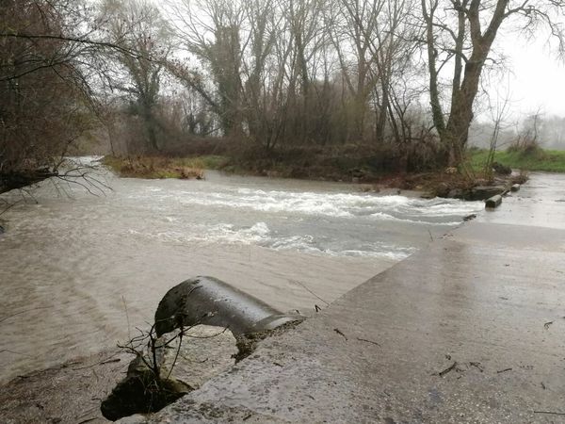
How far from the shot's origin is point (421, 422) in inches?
72.9

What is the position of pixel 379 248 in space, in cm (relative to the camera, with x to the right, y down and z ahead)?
(185, 69, 802)

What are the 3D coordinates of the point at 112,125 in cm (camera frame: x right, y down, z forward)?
(-382, -194, 941)

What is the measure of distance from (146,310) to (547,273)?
4.49 metres

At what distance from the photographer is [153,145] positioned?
41.3 m

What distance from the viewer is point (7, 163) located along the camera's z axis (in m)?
9.35

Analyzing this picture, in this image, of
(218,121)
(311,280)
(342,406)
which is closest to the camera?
(342,406)

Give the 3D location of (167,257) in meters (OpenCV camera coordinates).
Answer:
(-2.05, 0.81, 7.45)

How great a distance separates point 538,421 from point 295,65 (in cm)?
2759

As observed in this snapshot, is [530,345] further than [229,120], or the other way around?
[229,120]

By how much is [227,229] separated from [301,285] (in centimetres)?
427

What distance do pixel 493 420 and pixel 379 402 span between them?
0.51m

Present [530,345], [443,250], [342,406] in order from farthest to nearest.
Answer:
[443,250], [530,345], [342,406]

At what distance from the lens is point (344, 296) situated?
134 inches

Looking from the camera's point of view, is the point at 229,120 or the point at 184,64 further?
the point at 229,120

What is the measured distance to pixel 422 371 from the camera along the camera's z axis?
228 cm

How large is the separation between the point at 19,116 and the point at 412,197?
512 inches

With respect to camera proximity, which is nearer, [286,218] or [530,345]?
[530,345]

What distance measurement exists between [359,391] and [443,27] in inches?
848

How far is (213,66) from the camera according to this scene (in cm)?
3331

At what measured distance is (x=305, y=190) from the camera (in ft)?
60.8

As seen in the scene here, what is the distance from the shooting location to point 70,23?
22.0 feet

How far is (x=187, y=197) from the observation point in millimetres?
15750
